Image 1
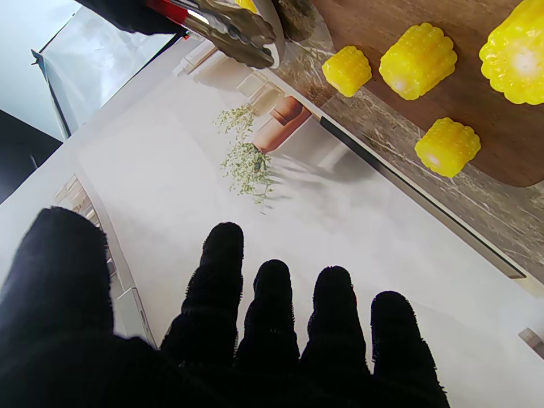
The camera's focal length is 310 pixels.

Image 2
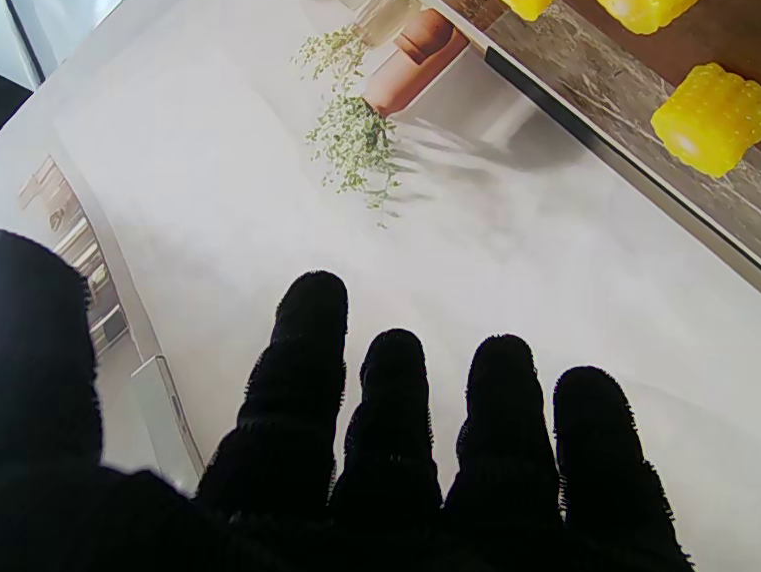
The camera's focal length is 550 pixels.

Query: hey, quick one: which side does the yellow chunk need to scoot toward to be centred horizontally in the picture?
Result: left
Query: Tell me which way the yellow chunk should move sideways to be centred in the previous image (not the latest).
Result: left
